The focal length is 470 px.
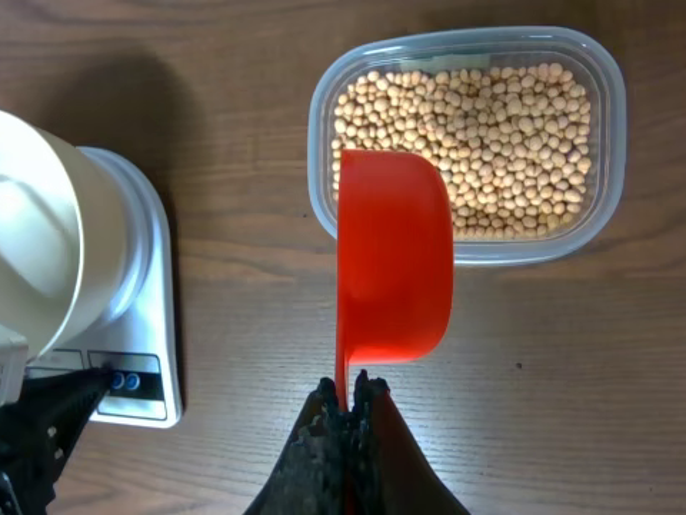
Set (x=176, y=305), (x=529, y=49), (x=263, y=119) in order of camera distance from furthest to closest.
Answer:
(x=176, y=305) → (x=263, y=119) → (x=529, y=49)

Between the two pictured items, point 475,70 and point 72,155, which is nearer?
point 475,70

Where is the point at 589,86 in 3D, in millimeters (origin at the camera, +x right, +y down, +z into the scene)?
(125, -87, 236)

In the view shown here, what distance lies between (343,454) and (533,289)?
266mm

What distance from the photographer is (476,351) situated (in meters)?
0.31

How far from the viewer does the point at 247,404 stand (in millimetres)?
357

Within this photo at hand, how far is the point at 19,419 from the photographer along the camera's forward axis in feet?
0.93

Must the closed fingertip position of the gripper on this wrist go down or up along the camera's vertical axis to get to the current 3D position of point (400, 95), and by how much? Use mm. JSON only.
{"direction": "up", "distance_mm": 127}

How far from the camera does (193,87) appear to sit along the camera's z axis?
354mm

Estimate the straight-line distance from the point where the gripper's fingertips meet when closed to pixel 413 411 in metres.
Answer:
0.25

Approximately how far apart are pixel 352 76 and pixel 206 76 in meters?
0.15

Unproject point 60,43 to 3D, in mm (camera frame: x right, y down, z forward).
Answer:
(-237, -180, 381)

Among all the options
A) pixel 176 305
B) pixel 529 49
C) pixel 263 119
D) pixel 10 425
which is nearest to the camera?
pixel 529 49

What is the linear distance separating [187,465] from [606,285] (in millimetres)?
338

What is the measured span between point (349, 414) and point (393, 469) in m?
0.02

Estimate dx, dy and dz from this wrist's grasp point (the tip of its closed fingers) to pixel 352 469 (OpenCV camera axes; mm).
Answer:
(3, -5, -30)

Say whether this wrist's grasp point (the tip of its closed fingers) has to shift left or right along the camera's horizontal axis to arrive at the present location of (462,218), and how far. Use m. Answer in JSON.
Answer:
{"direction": "right", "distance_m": 0.070}

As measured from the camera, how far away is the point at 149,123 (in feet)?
1.20

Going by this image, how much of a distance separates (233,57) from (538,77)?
21.7 centimetres

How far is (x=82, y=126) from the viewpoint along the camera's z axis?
14.98 inches

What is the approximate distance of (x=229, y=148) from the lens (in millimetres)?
349

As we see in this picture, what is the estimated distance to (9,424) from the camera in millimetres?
280

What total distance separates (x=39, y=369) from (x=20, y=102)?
23.1cm

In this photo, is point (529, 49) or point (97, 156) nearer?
point (529, 49)

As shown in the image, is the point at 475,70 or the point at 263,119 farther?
the point at 263,119

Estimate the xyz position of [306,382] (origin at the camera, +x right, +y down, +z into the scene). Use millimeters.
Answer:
(-27, 93, 344)

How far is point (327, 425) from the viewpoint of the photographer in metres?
0.07
